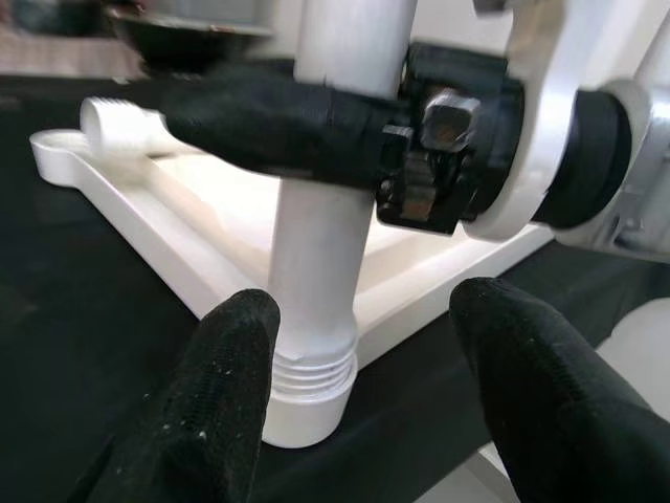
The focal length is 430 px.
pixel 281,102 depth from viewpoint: 4.2in
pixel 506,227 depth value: 4.7in
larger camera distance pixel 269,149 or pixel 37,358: Pixel 37,358
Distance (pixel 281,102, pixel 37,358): 7.4in
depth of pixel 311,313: 6.5in
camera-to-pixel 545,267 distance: 15.2in
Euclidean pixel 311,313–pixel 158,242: 5.8in
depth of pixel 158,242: 10.5in
